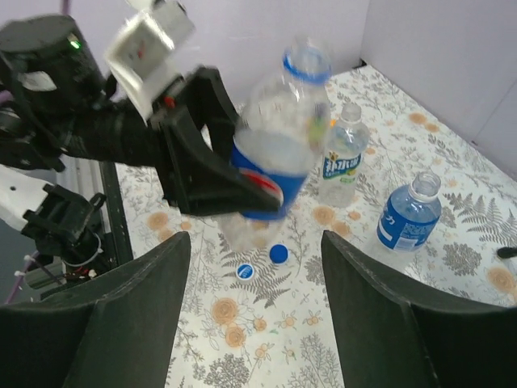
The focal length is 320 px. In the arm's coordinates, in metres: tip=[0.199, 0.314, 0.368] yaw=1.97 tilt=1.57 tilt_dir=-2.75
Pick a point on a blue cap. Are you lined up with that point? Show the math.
Blue cap: pixel (279, 254)
Where the gripper would land, going straight down: (273, 381)
Offset right in the image: about 0.014 m
Offset up in the image: about 0.183 m
Image right, in the arm's axes = (cos(yaw), sin(yaw)) = (cos(1.97), sin(1.97)) = (-0.389, 0.921)
Image up, in the arm's axes = (-sin(yaw), cos(yaw)) = (-0.921, -0.389)
Move = offset right * image right + offset up * image up = 0.014 * (-0.389, 0.921) + 0.183 * (-0.921, -0.389) = (-0.174, -0.058) m
New position = tip + move = (0.199, 0.314) + (-0.174, -0.058) = (0.025, 0.256) m
Length of the move = sqrt((-0.174)^2 + (-0.058)^2) = 0.183 m
Lined up (within 0.02 m)? 0.183 >= 0.02, so no
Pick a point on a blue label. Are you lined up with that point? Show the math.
Blue label: pixel (399, 234)
Where the gripper would land, going straight down: (273, 381)
Offset right in the image: about 0.162 m
Offset up in the image: about 0.135 m
Image right, in the arm's axes = (cos(yaw), sin(yaw)) = (cos(1.97), sin(1.97)) = (-0.389, 0.921)
Image up, in the arm's axes = (-sin(yaw), cos(yaw)) = (-0.921, -0.389)
Move = offset right * image right + offset up * image up = 0.162 * (-0.389, 0.921) + 0.135 * (-0.921, -0.389) = (-0.187, 0.097) m
New position = tip + move = (0.199, 0.314) + (-0.187, 0.097) = (0.012, 0.411) m
Length of the move = sqrt((-0.187)^2 + 0.097^2) = 0.211 m
Lined up (within 0.02 m)? 0.211 >= 0.02, so no
